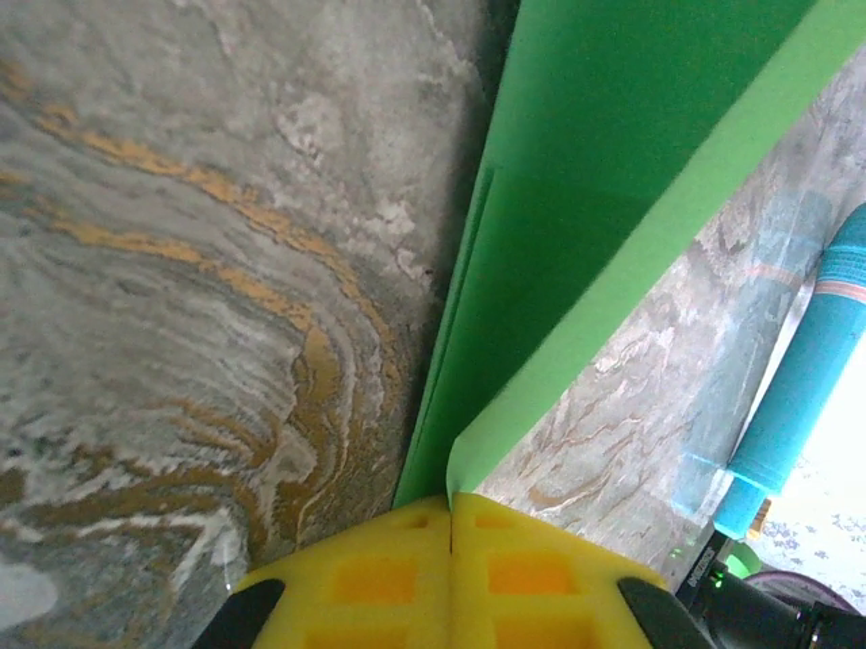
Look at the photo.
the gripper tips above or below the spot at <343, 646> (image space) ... Above
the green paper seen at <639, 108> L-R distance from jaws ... Right: 2.2 cm
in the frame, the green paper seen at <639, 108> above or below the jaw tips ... Above
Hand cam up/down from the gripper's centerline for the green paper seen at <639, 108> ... Up
